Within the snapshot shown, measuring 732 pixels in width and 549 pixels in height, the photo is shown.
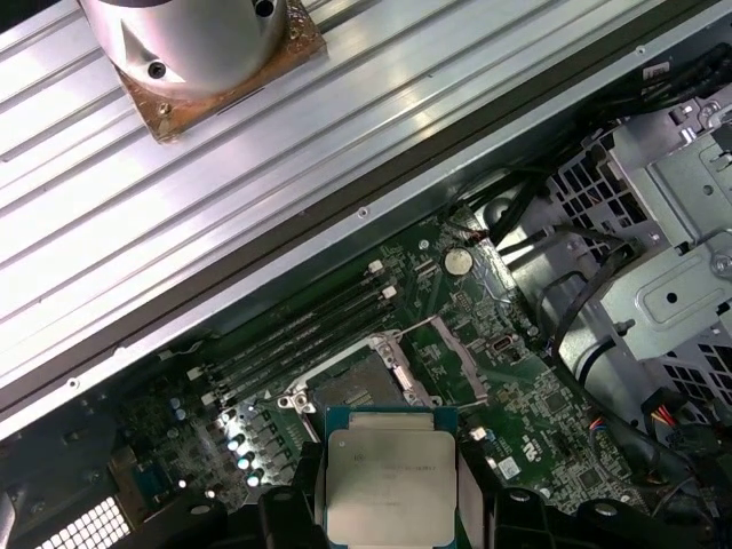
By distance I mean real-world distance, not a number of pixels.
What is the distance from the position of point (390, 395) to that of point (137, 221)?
240 mm

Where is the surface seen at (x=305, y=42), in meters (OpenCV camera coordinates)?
(-0.048, -0.189, 0.359)

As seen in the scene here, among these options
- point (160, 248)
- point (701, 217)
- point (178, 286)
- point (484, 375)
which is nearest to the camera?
point (178, 286)

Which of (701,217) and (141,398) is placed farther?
(141,398)

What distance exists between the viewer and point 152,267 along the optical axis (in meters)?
0.356

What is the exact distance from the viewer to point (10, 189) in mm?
355

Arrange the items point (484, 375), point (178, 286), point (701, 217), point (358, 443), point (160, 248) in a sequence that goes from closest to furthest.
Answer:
point (358, 443), point (178, 286), point (701, 217), point (484, 375), point (160, 248)

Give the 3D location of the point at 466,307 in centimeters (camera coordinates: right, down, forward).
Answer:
(7.3, 2.0, 33.2)

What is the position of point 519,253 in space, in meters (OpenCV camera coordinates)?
(0.119, -0.020, 0.350)

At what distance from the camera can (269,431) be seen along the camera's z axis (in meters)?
0.320

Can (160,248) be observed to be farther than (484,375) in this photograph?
Yes

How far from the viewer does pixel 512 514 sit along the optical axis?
100 millimetres

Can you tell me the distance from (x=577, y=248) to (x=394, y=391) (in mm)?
176

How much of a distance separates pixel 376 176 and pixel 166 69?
0.238 meters

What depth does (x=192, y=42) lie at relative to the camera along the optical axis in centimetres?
30.5

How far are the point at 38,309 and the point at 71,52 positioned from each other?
0.692ft

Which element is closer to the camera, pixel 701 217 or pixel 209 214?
pixel 701 217

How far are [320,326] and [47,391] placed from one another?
0.177 m

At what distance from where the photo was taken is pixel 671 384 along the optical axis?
0.332 m

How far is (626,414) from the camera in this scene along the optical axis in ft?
1.101

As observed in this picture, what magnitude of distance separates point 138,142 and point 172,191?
49 millimetres

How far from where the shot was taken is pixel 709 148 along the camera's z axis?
0.834 ft

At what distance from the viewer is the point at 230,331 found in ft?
1.085
